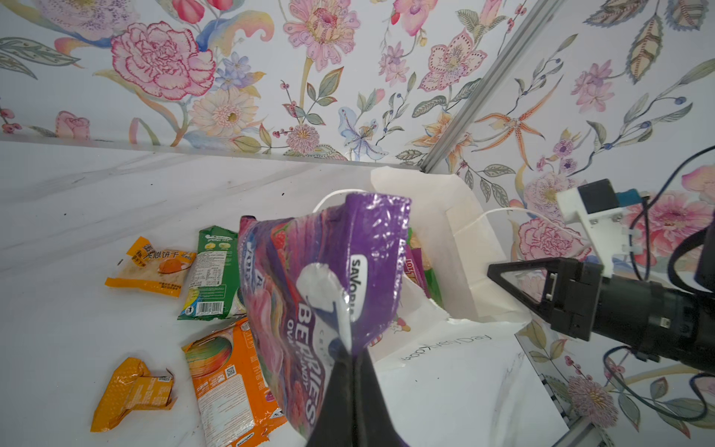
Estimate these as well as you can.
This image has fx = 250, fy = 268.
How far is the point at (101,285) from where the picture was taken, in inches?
About 14.4 in.
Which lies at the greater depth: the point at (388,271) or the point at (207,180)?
The point at (207,180) is further away.
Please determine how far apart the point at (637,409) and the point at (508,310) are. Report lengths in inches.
Looks like 18.7 in.
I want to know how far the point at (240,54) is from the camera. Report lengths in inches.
Close to 19.5 in.
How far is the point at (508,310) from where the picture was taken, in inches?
Its depth is about 11.9 in.
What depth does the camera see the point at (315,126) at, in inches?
I'd estimate 26.6 in.
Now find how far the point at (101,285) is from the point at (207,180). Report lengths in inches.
That's roughly 9.7 in.
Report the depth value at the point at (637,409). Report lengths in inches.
The depth is 19.2 in.
